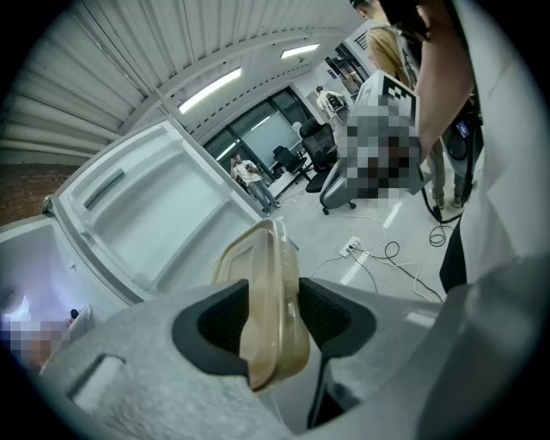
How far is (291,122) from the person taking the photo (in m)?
3.499

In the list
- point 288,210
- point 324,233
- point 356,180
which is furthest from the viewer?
point 288,210

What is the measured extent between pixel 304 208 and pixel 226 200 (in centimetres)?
202.8

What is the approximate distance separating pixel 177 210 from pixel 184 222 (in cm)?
4.1

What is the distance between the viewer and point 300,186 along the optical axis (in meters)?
3.099

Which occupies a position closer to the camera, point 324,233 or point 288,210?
point 324,233

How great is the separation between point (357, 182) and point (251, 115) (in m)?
4.386

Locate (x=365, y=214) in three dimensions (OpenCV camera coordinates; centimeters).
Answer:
(98.3, -2.8, 124.7)

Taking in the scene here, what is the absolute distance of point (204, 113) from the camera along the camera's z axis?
2.445 metres

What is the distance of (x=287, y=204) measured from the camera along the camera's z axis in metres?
2.942

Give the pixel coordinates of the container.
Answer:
(261, 266)

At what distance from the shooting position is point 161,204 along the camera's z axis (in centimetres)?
29.1

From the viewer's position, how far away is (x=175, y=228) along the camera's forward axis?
303mm

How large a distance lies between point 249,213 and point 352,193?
36.0cm

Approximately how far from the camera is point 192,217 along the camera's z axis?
339 mm

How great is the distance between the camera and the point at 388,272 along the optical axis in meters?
0.700

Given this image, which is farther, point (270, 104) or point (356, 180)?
point (270, 104)

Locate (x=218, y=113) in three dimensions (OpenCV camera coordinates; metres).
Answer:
(-1.530, -2.803, 2.759)
